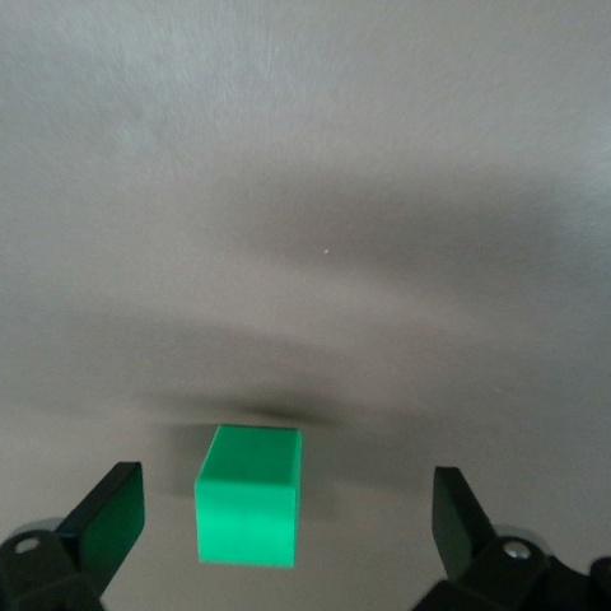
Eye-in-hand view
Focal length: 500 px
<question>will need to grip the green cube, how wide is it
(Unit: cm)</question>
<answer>It's about 3.6 centimetres across.</answer>
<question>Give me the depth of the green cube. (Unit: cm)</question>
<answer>16.7 centimetres or so.</answer>
